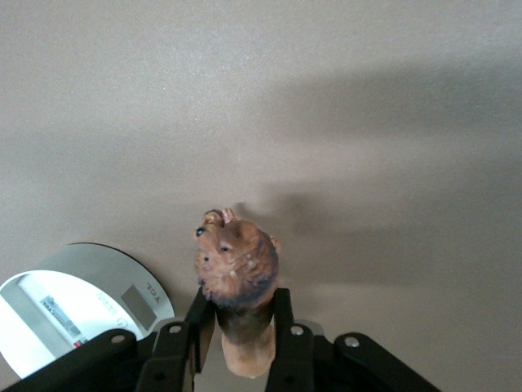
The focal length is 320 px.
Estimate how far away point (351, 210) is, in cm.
18.2
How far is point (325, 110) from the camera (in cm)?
16.7
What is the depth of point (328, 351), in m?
0.113
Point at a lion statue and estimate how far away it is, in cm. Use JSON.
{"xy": [237, 269], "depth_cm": 12.7}
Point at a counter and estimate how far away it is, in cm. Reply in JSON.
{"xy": [342, 105], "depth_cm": 16.5}
